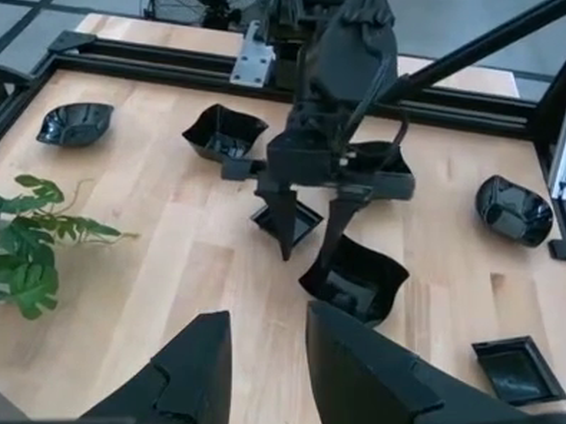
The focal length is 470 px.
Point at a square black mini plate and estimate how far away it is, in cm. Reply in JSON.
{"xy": [523, 381], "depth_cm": 42.2}
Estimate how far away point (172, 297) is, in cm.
48.3
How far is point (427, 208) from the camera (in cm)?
57.0
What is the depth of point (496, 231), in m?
0.540
